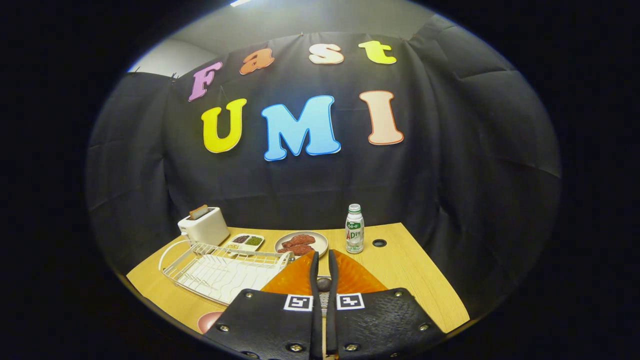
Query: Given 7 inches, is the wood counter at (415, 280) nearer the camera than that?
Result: No
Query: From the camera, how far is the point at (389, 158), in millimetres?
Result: Approximately 657 millimetres.
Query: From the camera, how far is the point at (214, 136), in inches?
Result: 26.8 inches from the camera.
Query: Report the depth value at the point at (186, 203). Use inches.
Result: Around 30.3 inches.
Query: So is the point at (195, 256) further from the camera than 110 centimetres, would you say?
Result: No
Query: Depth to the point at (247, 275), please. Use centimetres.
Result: Maybe 39.8 centimetres.
